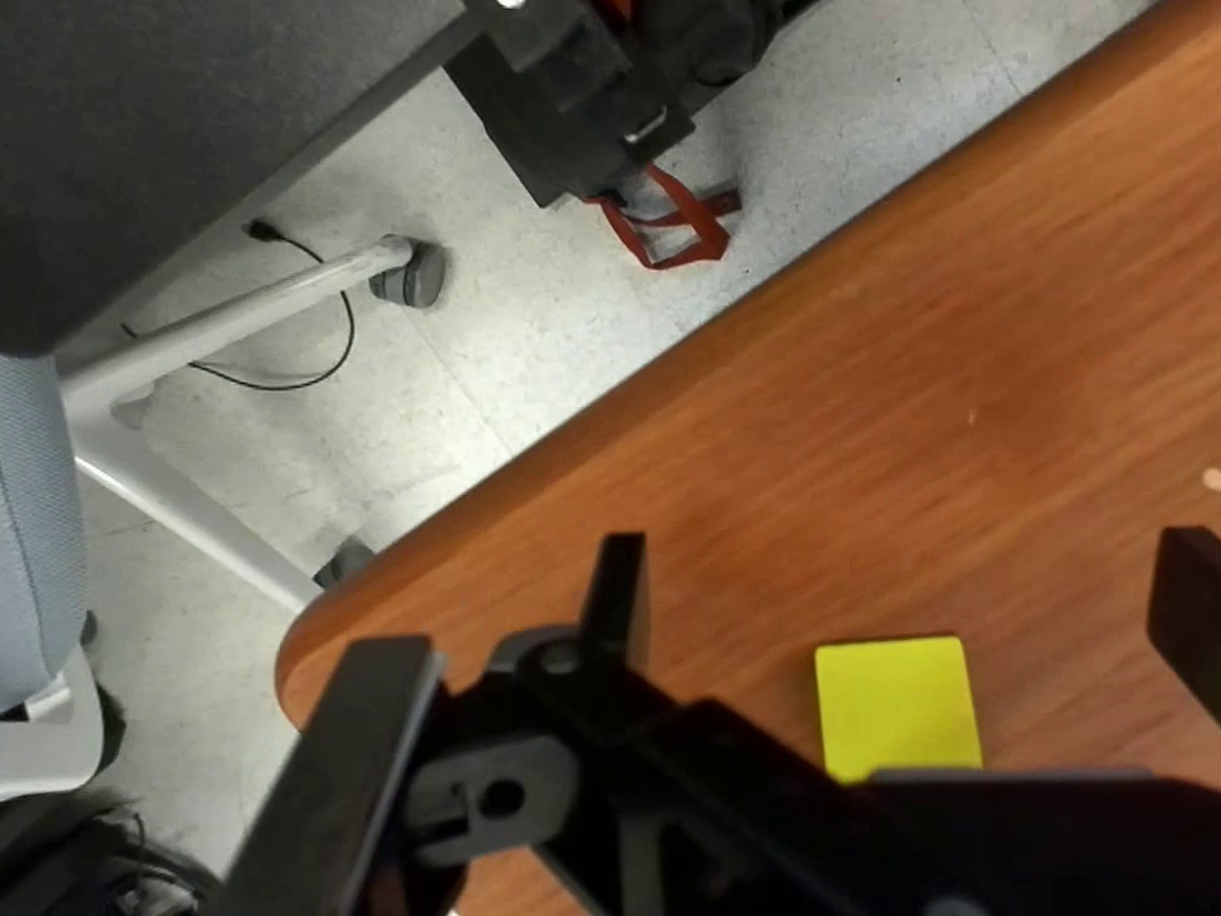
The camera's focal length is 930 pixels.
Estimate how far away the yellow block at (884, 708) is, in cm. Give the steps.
True size ≈ 3.0 cm
Edge pixels: (819, 715), (972, 699)
Size in pixels = sqrt((972 - 819)^2 + (715 - 699)^2) = 154 px
Distance = focal length * true size / size in pixels = 930 * 3.0 / 154 = 18.1 cm
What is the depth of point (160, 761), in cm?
106.2
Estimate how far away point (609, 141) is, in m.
0.749
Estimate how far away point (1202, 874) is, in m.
0.082
